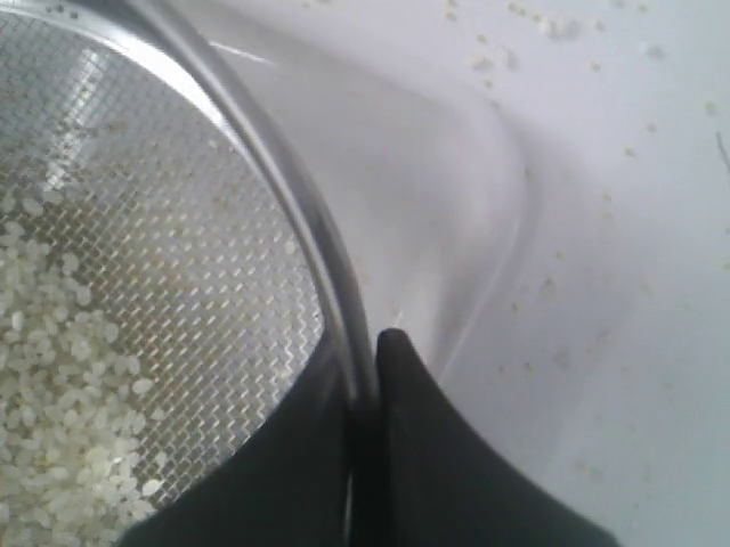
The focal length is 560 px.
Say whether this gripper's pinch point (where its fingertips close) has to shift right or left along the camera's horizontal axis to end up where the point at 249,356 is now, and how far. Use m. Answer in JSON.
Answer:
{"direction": "left", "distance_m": 0.028}

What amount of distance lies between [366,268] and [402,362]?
2.15 inches

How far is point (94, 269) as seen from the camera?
0.15 m

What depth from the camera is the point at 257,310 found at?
14.2cm

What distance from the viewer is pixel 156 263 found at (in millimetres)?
146

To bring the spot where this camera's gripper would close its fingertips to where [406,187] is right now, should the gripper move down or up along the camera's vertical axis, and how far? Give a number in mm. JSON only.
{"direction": "up", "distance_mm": 48}

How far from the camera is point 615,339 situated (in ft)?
0.51

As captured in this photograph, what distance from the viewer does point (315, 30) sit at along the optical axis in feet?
0.48

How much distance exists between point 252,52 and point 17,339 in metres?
0.09

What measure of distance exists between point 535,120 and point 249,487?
0.384 feet

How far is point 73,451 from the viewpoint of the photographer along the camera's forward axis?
14.4cm

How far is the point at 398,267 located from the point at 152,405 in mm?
73

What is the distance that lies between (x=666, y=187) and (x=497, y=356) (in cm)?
6.3

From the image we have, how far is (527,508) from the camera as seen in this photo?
0.07 m

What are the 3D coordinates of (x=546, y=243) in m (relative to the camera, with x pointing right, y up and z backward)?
(0.050, 0.002, -0.152)

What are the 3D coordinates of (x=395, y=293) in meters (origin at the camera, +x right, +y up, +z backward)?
(0.008, -0.012, -0.151)

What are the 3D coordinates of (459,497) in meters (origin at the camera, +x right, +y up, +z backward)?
(0.012, -0.030, -0.070)

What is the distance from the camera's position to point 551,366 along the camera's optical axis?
15.7 cm

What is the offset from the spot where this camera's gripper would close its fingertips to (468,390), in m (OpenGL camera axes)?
(0.030, -0.008, -0.039)

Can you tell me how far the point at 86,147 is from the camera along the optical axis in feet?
0.48

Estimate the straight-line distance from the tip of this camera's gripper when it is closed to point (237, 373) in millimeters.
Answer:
38

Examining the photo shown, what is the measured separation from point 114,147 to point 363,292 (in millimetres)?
74
